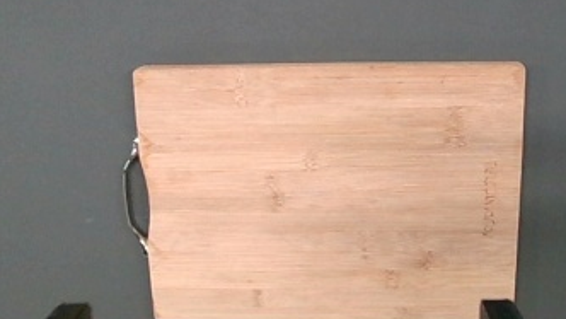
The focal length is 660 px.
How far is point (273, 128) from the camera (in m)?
0.57
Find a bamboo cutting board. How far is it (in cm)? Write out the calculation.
Position in the image: (323, 193)
Edge pixels: (149, 193), (519, 193)
Apparent size = 519 - 149 = 370 px
True size ≈ 32.5 cm
Distance from the camera = focal length · true size / apparent size = 660 · 32.5 / 370 = 58.0 cm
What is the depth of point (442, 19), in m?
0.56
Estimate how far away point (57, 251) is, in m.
0.61
